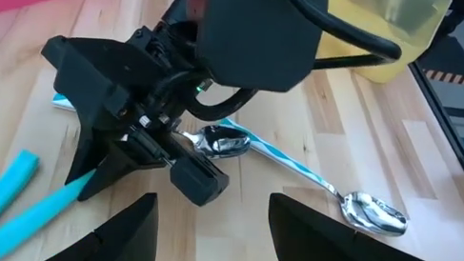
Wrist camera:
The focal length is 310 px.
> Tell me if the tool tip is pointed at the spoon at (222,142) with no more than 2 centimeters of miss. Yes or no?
No
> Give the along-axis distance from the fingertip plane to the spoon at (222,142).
193 millimeters
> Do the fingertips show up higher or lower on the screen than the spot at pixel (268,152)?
Lower
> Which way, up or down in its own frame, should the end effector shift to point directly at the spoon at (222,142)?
Down
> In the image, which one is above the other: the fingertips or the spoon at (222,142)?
The spoon at (222,142)
